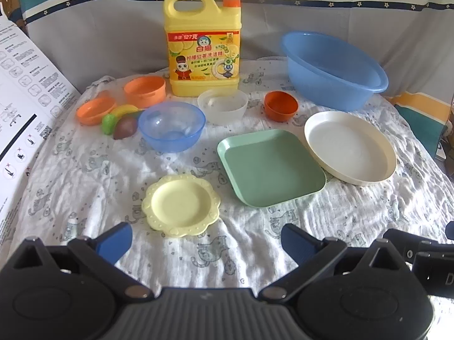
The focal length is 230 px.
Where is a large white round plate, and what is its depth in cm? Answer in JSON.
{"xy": [348, 147], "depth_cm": 36.7}
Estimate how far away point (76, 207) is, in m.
0.303
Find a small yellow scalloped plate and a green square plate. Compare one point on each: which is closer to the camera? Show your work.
Small yellow scalloped plate: pixel (181, 204), depth: about 29.8 cm
Green square plate: pixel (270, 167), depth: about 34.1 cm
Depths: 29.8 < 34.1
Closer: small yellow scalloped plate
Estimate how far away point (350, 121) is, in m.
0.410
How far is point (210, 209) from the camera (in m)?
0.287
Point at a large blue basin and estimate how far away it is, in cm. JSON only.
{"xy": [333, 68], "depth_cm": 54.0}
